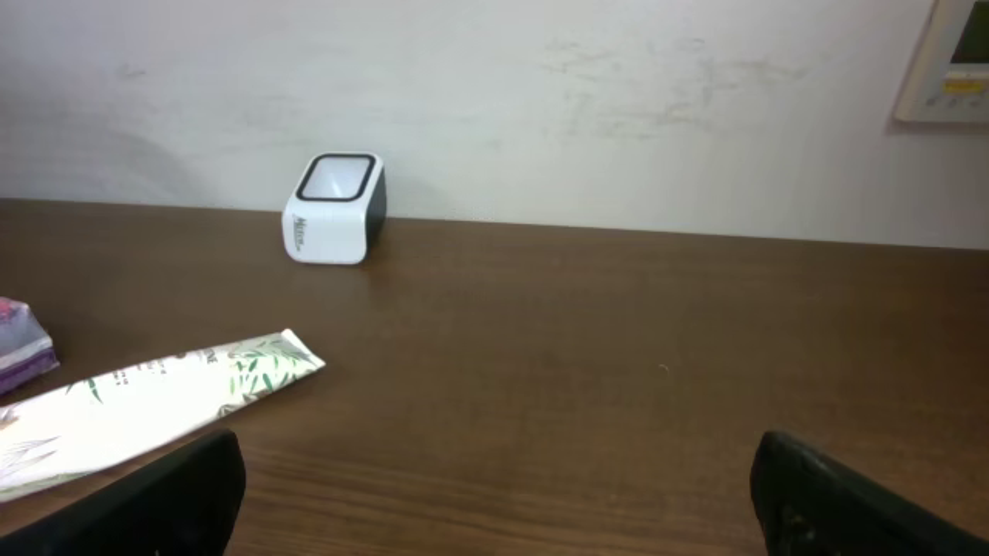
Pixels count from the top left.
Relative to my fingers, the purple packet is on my left.
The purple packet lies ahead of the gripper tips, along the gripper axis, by nine inches.
